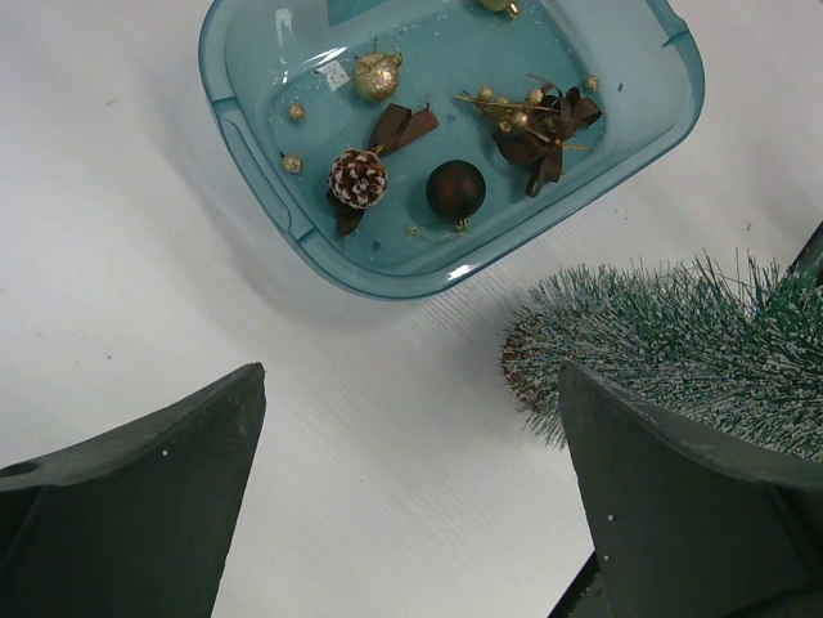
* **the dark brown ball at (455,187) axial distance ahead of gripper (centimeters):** 23.8
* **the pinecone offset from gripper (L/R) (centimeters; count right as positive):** -4.0
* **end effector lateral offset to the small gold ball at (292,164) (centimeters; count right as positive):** -9.4
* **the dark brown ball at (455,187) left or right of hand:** right
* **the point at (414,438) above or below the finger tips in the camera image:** below
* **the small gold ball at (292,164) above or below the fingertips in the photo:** above
